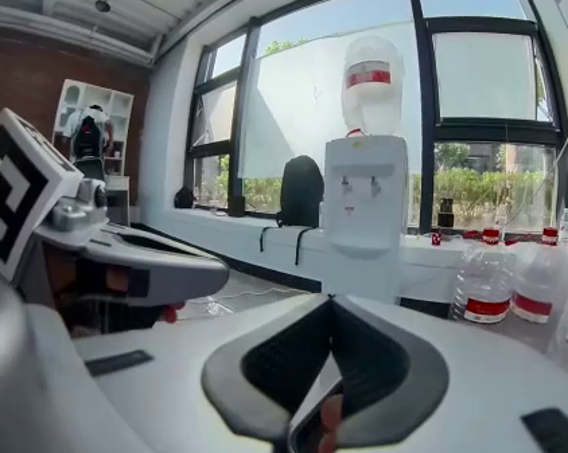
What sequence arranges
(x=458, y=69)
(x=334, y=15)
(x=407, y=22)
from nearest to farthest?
(x=458, y=69), (x=407, y=22), (x=334, y=15)

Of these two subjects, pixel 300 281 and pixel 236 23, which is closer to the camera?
pixel 300 281

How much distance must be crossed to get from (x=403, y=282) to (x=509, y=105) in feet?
4.230

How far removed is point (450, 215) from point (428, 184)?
228 mm

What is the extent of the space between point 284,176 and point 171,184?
173.4 centimetres

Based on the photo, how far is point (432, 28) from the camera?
0.737 meters

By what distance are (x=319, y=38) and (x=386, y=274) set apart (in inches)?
75.78

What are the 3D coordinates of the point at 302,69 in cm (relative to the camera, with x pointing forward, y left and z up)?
(145.1, -9.5, 135.2)

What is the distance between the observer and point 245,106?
185.3 cm

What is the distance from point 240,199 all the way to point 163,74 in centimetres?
245.1

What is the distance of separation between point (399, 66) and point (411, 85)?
59.7 cm

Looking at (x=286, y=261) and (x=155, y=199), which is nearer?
(x=286, y=261)

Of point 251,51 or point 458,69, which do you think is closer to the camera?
point 458,69

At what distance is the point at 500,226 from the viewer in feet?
2.389

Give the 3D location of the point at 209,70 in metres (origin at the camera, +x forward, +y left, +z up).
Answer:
(2.225, 1.089, 1.973)

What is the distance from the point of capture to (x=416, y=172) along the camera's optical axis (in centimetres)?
103.6

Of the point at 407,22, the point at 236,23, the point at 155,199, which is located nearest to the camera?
the point at 407,22

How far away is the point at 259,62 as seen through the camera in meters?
1.721

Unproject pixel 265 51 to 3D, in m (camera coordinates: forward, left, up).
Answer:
(1.658, 0.280, 1.748)

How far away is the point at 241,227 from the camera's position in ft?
5.088

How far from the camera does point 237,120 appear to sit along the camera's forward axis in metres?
1.867

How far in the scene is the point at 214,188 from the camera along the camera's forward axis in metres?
2.284

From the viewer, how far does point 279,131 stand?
166.8 centimetres
